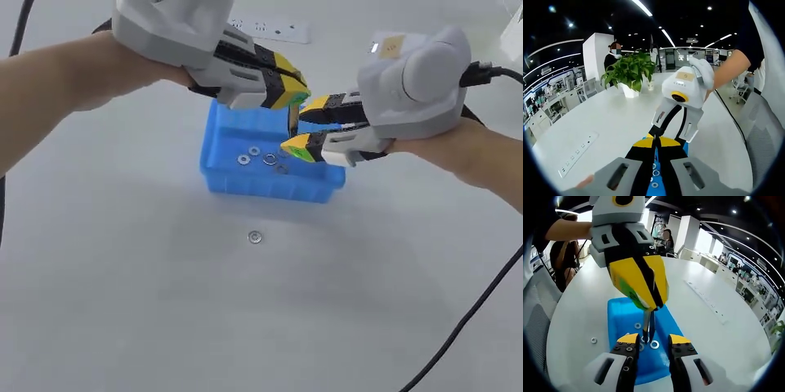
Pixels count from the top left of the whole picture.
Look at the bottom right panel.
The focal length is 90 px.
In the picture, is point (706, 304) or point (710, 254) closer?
point (706, 304)

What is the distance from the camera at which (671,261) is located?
0.675 meters

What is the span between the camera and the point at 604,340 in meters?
0.146

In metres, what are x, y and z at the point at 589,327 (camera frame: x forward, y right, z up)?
(0.158, -0.158, -0.075)

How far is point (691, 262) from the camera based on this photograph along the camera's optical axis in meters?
0.861

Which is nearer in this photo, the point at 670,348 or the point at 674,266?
the point at 670,348

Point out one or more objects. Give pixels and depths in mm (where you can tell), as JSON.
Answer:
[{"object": "washer", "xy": [594, 340], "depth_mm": 138}, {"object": "container", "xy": [619, 318], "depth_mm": 195}, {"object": "tweezers", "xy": [649, 327]}]

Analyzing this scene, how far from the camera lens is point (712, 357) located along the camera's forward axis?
141 millimetres

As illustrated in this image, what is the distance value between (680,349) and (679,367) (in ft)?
0.085

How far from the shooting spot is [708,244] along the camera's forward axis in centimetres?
375.0

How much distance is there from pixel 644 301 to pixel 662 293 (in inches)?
0.72

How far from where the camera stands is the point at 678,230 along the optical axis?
128.33 inches

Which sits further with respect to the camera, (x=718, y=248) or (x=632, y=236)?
(x=718, y=248)

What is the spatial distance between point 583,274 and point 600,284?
16.4 centimetres

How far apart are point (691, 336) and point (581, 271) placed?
59.7 cm

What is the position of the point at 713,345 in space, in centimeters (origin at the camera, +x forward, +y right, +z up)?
(16.8, 16.4, -13.8)

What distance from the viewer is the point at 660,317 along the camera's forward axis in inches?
8.02

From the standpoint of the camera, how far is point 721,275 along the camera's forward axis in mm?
1802
